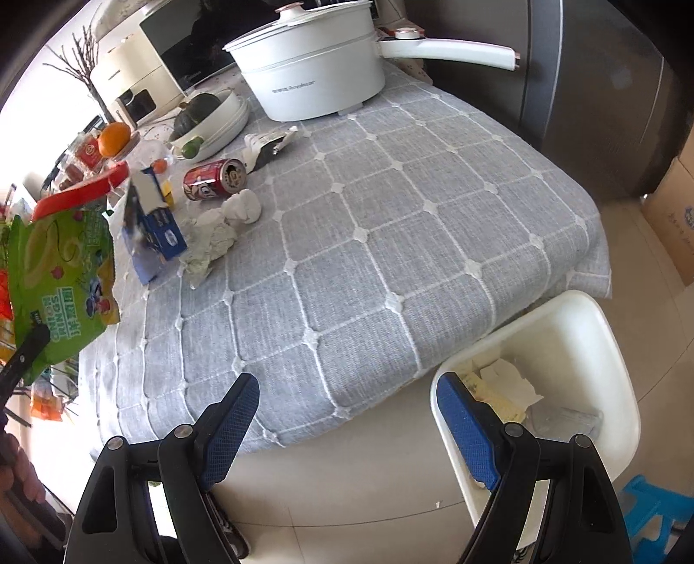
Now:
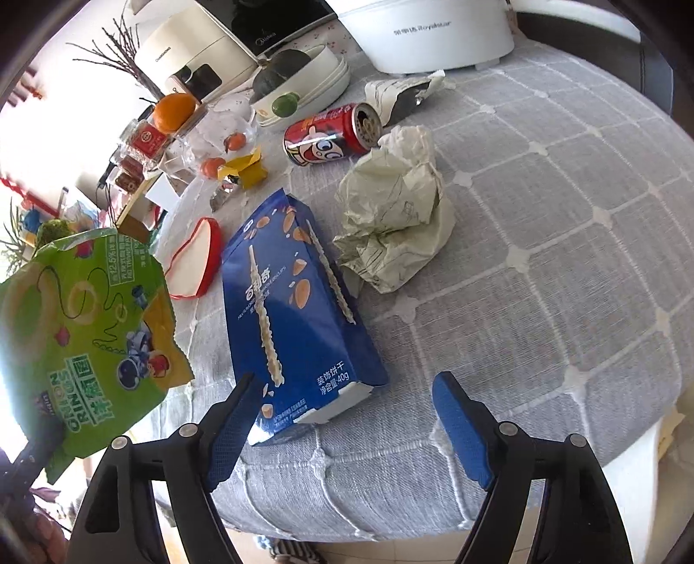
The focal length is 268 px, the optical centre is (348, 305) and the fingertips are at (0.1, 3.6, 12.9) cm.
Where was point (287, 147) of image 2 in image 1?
[185, 188]
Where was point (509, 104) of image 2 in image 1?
[339, 150]
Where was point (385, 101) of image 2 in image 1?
[253, 151]
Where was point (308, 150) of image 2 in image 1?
[196, 192]
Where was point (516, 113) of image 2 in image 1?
[340, 157]
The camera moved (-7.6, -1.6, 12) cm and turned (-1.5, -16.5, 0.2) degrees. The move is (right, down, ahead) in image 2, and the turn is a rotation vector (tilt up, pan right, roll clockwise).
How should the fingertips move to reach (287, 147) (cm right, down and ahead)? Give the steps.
Match in image 1: (185, 188)
Lens distortion: too large to triangulate
Depth ≈ 22.4 cm
Right of the camera ≈ -6.0 cm
Down from the camera ≈ -15.5 cm
Offset = (right, down, depth) − fingertips = (-6.0, -15.5, 22.4) − (0.1, 3.6, 12.9) = (-6.1, -19.1, 9.5) cm
Between the fingers? no
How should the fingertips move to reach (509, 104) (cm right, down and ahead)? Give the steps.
Match in image 1: (339, 150)
Lens distortion: too large to triangulate
Depth ≈ 15.9 cm
Right of the camera ≈ 14.7 cm
Down from the camera ≈ -18.4 cm
Offset = (right, down, depth) − fingertips = (14.7, -18.4, 15.9) − (0.1, 3.6, 12.9) = (14.6, -22.0, 3.0) cm
Between the fingers? no
